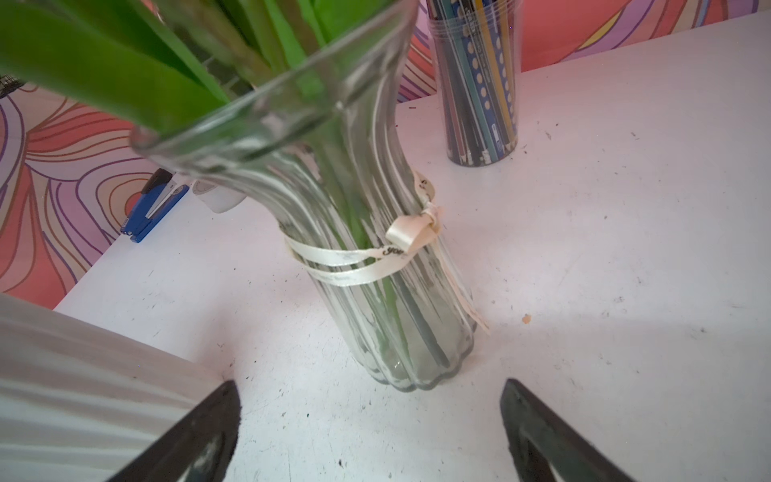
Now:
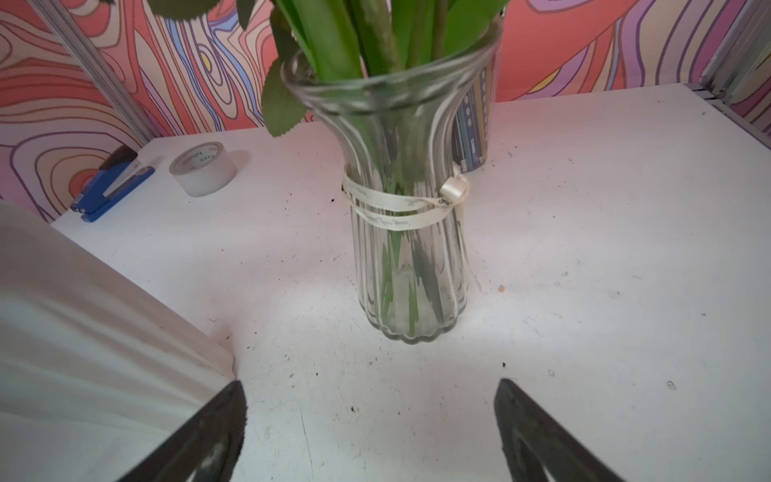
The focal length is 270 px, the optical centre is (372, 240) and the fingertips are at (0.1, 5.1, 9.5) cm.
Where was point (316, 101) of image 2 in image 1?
[183, 162]
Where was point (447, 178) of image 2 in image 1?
[398, 216]
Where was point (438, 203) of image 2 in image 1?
[383, 255]
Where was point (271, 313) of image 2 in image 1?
[271, 339]
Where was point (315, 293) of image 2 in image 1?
[313, 318]
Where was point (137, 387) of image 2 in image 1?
[113, 442]
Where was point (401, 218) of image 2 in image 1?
[341, 274]
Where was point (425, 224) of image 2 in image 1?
[379, 276]
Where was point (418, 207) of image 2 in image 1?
[357, 260]
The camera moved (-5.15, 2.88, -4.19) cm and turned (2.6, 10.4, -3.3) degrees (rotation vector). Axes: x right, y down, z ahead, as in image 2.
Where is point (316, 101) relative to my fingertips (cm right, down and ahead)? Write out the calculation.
Same point in image 1: (183, 162)
Lens distortion: small
Corrected for the turn = (183, 162) rotated by (-2.6, -10.4, 3.3) degrees = (108, 150)
Parallax in x = 108 - 316 = -208 px
Pixels from centre = 108 - 372 = -264 px
Depth = (focal length * move right - pixels from centre * move ahead) / parallax = (270 * (-5.15) - (-264) * (-4.19)) / (-208) = (-1390.5 - 1106.16) / (-208) = -2496.66 / (-208) = 12.0 cm
Right of the camera ~ -2.5 cm
Down from the camera ~ -5.8 cm
From the fingertips = (right, down, depth) - fingertips = (-2.5, -5.8, 12.0) - (0.1, 5.1, 9.5) = (-2.6, -10.9, 2.5) cm
Would the fingertips close on that exact spot? no
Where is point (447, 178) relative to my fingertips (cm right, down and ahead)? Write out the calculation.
Same point in image 1: (398, 216)
Lens distortion: small
Corrected for the turn = (398, 216) rotated by (-2.6, -10.4, 3.3) degrees = (350, 228)
Parallax in x = 350 - 447 = -97 px
Pixels from centre = 350 - 372 = -22 px
Depth = (focal length * move right - pixels from centre * move ahead) / parallax = (270 * (-5.15) - (-22) * (-4.19)) / (-97) = (-1390.5 - 92.18) / (-97) = -1482.68 / (-97) = 15.3 cm
Right of the camera ~ 4.2 cm
Down from the camera ~ -3.3 cm
From the fingertips = (right, down, depth) - fingertips = (4.2, -3.3, 15.3) - (0.1, 5.1, 9.5) = (4.1, -8.4, 5.8) cm
Would the fingertips close on that exact spot? no
